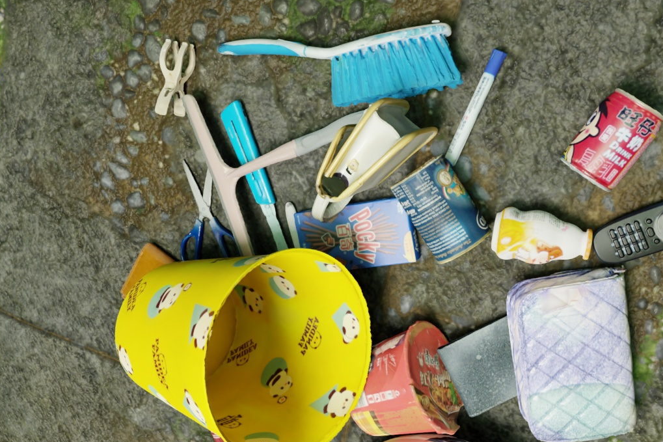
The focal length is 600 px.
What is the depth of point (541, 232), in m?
0.658
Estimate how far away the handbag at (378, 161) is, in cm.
68.6
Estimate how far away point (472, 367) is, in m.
0.734
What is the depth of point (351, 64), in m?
0.701
